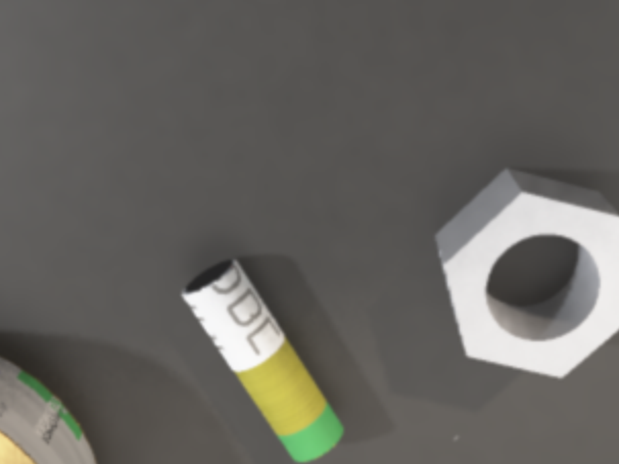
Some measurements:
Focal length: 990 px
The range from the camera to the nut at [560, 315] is 22.3 cm.
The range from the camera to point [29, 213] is 23.0 cm.
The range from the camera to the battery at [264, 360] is 22.5 cm.
